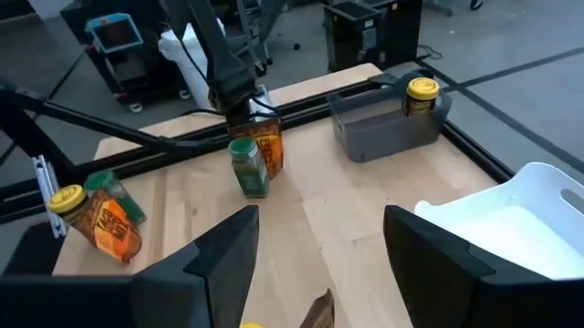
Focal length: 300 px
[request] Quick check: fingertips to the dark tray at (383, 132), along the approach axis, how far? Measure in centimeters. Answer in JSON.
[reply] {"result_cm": 39.2}
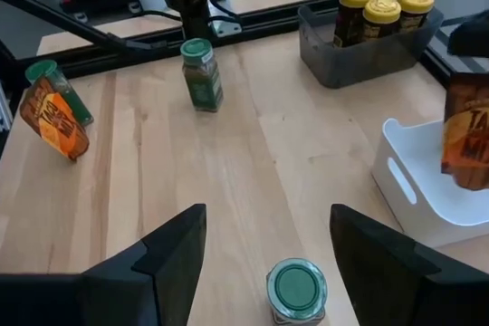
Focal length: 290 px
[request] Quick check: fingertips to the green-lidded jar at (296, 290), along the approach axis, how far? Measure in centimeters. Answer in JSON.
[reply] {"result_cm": 7.5}
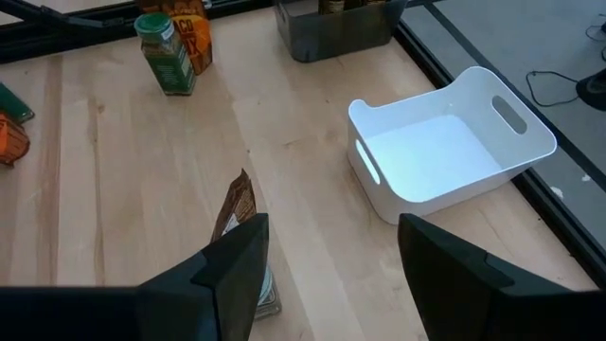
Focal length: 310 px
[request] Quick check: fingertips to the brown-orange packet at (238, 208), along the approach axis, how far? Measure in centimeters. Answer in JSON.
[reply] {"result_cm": 13.3}
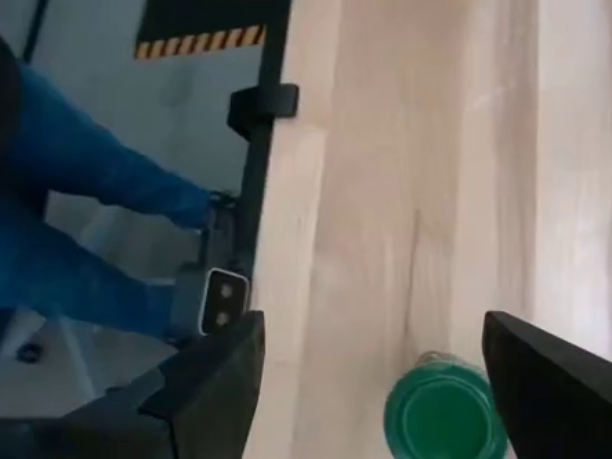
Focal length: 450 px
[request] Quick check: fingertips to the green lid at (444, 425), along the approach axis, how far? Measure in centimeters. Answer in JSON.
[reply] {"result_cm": 3.2}
